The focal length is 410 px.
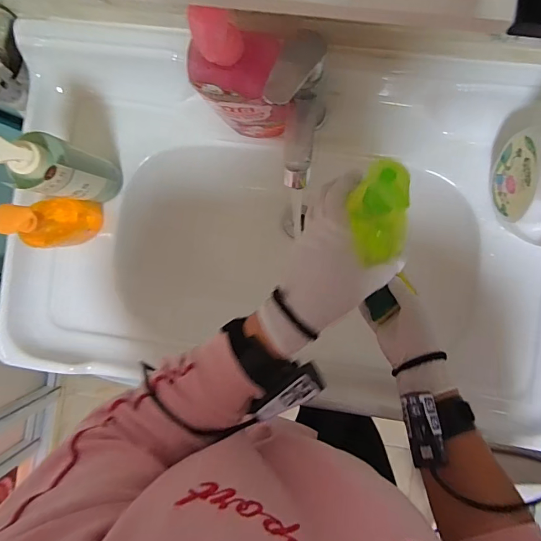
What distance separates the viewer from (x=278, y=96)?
0.372 meters

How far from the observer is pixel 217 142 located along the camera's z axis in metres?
0.631

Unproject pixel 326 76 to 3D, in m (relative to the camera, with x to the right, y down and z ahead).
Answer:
(0.076, -0.263, 0.525)

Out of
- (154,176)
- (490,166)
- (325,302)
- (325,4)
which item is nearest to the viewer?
(325,4)

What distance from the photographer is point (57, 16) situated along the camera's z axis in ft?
1.759

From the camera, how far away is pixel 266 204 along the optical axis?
0.669m

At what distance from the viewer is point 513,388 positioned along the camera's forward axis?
22.32 inches

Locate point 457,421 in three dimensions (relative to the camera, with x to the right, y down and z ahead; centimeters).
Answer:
(20.2, 16.0, 43.7)

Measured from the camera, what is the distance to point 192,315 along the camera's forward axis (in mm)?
713

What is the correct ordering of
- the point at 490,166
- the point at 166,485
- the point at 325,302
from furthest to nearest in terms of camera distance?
the point at 490,166, the point at 325,302, the point at 166,485

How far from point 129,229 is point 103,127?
0.524 ft

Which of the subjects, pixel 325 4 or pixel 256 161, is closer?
pixel 325 4

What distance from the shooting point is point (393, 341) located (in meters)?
0.505

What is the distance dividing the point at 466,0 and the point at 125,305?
615mm

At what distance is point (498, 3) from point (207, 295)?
584mm

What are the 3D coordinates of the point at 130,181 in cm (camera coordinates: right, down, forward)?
(-21.4, -14.0, 63.3)

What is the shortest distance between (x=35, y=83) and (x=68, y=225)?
0.213 metres

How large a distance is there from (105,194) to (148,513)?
0.445m

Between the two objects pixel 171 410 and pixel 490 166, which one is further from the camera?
pixel 490 166

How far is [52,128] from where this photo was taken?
0.615 metres

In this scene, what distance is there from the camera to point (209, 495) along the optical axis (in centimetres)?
30.2

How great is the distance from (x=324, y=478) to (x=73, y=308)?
472 mm

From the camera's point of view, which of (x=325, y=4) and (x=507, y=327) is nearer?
(x=325, y=4)
